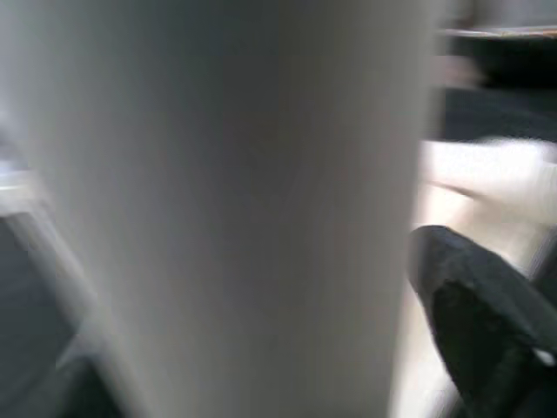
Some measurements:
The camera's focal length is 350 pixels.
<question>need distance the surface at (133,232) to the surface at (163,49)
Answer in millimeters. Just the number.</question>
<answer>23</answer>
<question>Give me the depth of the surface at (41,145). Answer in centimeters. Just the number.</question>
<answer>4.6</answer>
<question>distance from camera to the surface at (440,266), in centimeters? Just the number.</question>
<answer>6.7</answer>
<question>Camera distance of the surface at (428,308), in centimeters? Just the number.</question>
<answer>7.9</answer>
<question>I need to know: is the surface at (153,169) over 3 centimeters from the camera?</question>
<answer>yes</answer>
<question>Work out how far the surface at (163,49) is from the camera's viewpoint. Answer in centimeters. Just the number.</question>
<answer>3.7</answer>
